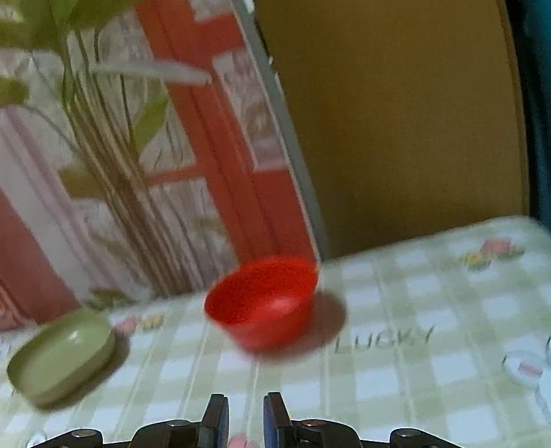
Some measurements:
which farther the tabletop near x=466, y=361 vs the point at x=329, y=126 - the point at x=329, y=126
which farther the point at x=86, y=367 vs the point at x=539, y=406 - the point at x=86, y=367
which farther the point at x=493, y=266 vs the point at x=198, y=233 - the point at x=198, y=233
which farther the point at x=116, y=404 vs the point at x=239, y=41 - the point at x=239, y=41
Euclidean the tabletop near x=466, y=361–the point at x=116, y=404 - 33.9 cm
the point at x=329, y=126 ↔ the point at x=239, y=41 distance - 15.1 cm
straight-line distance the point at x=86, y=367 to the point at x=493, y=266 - 46.2 cm
